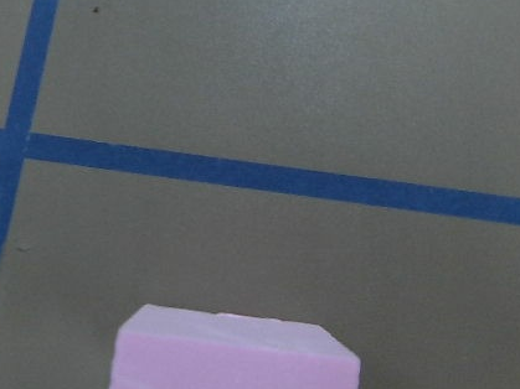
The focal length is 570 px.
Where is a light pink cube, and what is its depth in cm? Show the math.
Location: (191, 371)
Opposite edges: (113, 368), (359, 368)
Span in the image = 359 - 113 = 246 px
Actual span ≈ 6.2 cm
Depth = focal length × actual span / span in the image = 570 × 6.2 / 246 = 14.4 cm
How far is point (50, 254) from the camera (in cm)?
21.0
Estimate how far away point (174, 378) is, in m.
0.145
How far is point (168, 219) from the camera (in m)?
0.212
